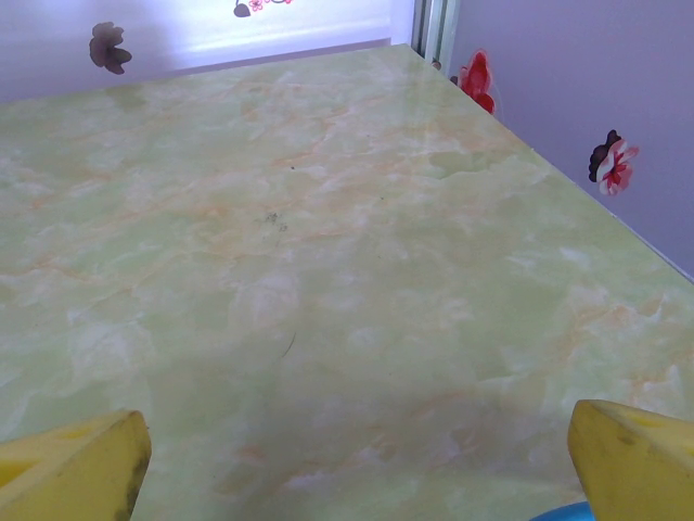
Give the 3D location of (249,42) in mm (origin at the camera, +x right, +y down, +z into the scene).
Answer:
(-97, -212, 407)

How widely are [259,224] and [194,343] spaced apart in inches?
3.21

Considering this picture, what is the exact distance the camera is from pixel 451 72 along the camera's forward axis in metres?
0.465

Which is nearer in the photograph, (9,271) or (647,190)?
(9,271)

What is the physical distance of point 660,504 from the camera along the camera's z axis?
0.221ft

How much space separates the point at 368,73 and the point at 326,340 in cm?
28.4

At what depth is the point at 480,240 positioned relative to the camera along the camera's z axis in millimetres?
232

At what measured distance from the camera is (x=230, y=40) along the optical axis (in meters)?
0.399

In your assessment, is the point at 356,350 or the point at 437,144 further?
the point at 437,144

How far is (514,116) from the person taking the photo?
0.393 m

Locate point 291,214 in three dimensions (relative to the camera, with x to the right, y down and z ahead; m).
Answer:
(-0.034, -0.027, 0.247)

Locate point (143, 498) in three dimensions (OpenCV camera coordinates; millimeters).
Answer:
(-72, 82, 145)

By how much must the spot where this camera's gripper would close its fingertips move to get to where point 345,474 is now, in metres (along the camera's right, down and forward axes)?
(-0.003, 0.040, 0.057)

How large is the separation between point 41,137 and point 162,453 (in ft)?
0.895

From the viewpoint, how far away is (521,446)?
15.7 centimetres

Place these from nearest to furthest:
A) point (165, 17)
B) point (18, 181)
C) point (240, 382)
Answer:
1. point (240, 382)
2. point (18, 181)
3. point (165, 17)

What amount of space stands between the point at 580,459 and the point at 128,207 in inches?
10.07

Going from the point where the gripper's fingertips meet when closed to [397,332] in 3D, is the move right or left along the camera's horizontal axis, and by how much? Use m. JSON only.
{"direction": "right", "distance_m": 0.020}

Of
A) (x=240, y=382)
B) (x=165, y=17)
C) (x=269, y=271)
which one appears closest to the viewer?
(x=240, y=382)

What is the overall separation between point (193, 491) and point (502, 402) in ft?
0.395

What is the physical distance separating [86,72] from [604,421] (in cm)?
45.2

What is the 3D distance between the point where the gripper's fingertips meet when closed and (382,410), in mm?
78

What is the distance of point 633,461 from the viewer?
0.073 meters

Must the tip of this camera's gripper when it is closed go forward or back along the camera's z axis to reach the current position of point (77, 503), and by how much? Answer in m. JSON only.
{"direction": "back", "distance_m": 0.021}

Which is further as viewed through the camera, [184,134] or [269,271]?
[184,134]

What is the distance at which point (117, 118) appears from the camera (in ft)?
1.070

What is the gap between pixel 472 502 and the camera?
0.144 metres
